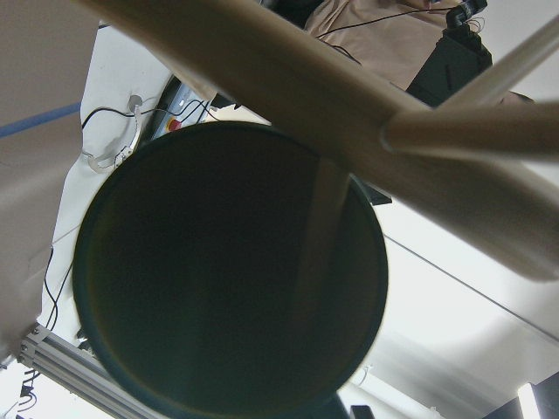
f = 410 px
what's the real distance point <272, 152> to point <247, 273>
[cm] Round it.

4

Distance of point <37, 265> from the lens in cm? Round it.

50

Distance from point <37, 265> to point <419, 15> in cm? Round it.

125

